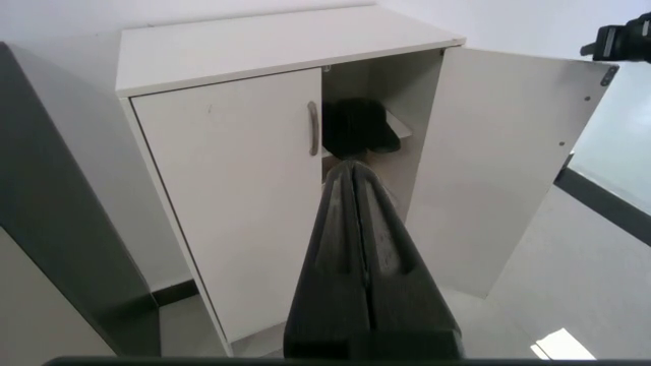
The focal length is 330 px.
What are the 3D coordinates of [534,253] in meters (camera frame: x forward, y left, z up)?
(0.980, -0.625, -0.196)

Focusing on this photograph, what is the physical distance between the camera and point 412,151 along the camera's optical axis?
63.9cm

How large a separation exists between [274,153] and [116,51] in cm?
31.7

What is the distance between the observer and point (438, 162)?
0.602 metres

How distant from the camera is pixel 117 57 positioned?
0.523 meters

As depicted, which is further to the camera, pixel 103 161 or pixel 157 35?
pixel 103 161

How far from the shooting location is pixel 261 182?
47.0cm

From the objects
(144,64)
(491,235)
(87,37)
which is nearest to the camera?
(144,64)

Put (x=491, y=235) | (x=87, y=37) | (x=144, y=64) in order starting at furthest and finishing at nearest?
(x=491, y=235) > (x=87, y=37) > (x=144, y=64)

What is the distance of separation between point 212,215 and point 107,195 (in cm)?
32.1

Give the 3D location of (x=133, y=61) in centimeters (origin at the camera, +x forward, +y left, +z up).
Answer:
(39.3, 22.8, 15.1)

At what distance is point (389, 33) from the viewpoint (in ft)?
1.645

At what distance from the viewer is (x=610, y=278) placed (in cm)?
94.0

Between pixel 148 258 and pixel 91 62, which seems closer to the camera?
pixel 91 62

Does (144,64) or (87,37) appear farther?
(87,37)

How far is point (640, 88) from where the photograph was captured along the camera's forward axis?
3.318ft

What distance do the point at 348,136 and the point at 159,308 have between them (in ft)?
2.255

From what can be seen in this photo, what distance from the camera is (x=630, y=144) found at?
3.603 ft

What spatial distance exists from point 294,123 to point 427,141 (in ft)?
0.881

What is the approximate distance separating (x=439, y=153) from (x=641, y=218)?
0.986m

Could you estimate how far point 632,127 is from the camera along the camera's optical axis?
107.6 centimetres

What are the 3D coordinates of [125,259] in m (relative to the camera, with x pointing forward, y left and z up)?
(0.703, 0.424, -0.154)

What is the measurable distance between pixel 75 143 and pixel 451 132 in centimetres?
64.5
